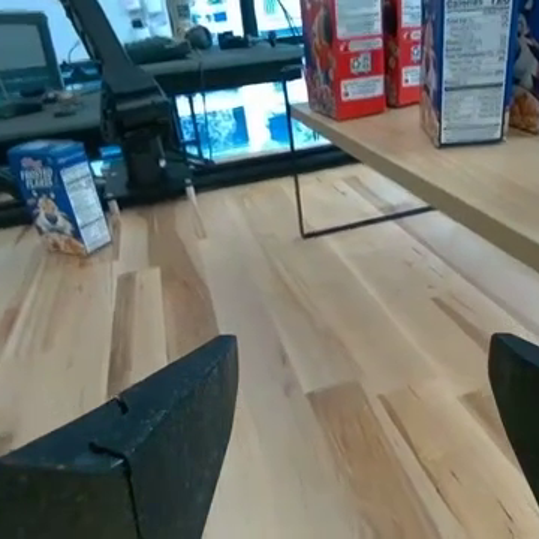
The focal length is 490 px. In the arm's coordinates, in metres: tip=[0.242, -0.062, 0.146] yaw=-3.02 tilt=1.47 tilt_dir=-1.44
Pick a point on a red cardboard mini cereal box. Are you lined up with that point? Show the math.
Red cardboard mini cereal box: at (342, 21)
Going straight down, the gripper lands: below the image
Error right in the image ≈ 0.007 m
Error up in the image ≈ 0.310 m
Image right, in the arm's axes = (cos(yaw), sin(yaw)) = (cos(-3.02), sin(-3.02)) = (-0.993, -0.121)
Image up, in the arm's axes = (-sin(yaw), cos(yaw)) = (0.121, -0.993)
Move = error right · image right + error up · image up = 0.007 · (-0.993, -0.121) + 0.310 · (0.121, -0.993) = (0.031, -0.309) m
Target = tip + move = (0.242, -0.062) + (0.031, -0.309) = (0.273, -0.371) m
Length of the move = √(0.031² + (-0.309)²) = 0.311 m
Lined up (within 0.02 m)? 0.311 ≥ 0.02, so no
